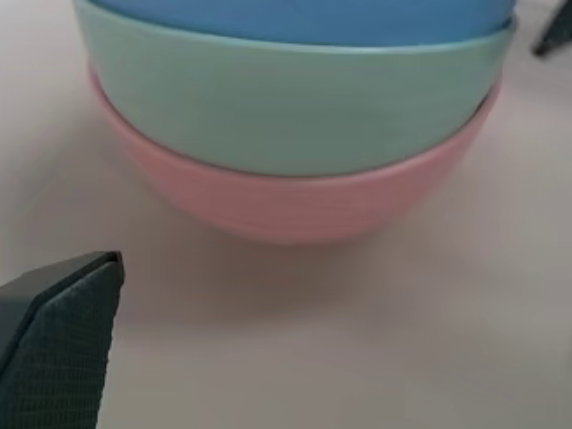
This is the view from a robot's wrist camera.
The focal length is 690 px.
1. Give the range difference of the surface at <436, 143> relative to the surface at <108, 262>.
a: 44 mm b: 95 mm c: 65 mm
b
2. Give me the range from the camera to the pink bowl at <285, 190>.
a: 185 mm b: 643 mm c: 1199 mm d: 345 mm
a
3. what depth is the green bowl at <293, 95> at
a: 168 mm b: 256 mm
a
